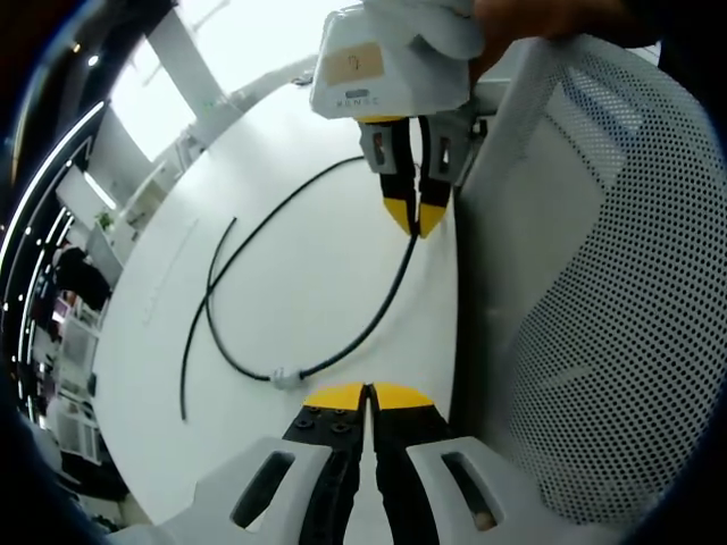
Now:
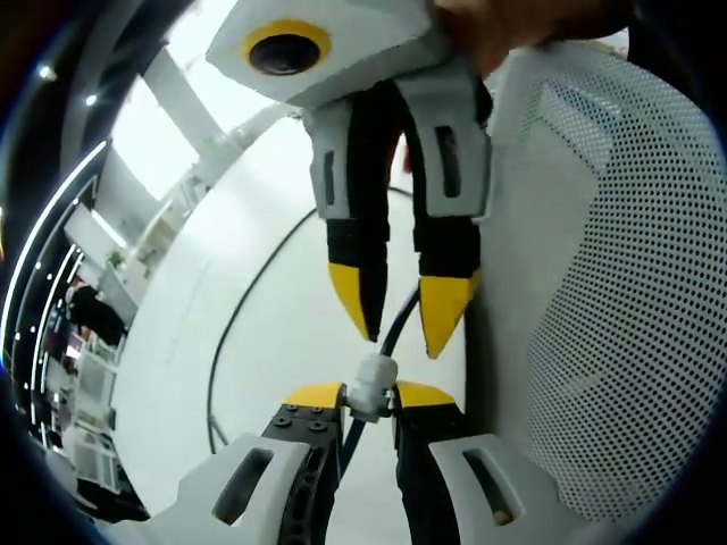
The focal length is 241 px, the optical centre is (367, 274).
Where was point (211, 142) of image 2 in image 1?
[211, 104]
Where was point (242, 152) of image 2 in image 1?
[242, 115]
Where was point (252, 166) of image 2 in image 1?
[250, 129]
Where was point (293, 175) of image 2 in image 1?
[291, 140]
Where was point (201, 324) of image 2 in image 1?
[183, 284]
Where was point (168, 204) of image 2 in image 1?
[161, 166]
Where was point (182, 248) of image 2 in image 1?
[170, 210]
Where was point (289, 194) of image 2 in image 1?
[285, 158]
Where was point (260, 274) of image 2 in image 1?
[248, 235]
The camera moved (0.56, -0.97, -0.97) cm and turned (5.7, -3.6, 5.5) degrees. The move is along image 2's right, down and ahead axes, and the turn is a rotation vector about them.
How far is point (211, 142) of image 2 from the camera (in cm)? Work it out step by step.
Same point in image 1: (211, 104)
Lens distortion: too large to triangulate
Depth by eye ≈ 206.5 cm
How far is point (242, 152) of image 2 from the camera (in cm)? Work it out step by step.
Same point in image 1: (242, 115)
Lens distortion: too large to triangulate
Depth by eye ≈ 134.9 cm
